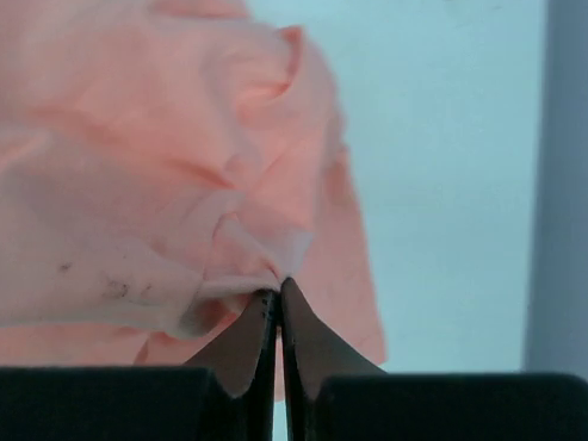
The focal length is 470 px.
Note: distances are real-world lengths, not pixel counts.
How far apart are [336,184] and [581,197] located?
232mm

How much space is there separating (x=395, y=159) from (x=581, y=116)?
0.19 m

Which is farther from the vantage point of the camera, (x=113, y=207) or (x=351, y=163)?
(x=351, y=163)

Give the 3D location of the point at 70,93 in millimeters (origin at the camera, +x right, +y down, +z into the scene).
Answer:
(-113, -64, 234)

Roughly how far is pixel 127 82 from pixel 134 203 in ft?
0.20

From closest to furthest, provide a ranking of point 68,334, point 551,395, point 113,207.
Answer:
point 551,395 → point 113,207 → point 68,334

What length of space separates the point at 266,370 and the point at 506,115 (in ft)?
1.20

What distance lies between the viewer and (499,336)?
405mm

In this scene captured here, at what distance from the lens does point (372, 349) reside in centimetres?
35.5

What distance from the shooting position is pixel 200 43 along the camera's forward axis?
0.23 meters

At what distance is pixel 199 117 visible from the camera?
0.757 ft

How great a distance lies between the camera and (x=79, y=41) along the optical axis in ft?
0.76

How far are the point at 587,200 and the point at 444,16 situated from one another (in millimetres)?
201

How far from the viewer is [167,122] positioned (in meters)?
0.23

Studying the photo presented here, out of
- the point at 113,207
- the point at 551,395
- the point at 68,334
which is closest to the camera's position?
the point at 551,395

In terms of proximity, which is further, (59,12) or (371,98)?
(371,98)

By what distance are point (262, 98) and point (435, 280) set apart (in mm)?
213

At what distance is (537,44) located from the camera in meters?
0.38

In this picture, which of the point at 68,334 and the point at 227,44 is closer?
the point at 227,44

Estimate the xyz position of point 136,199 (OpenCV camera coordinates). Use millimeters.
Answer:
(-78, -10, 232)

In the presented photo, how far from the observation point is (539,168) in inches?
16.38

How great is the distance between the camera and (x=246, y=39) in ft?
0.78

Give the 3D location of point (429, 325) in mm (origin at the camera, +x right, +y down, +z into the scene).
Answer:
(108, 84, 375)
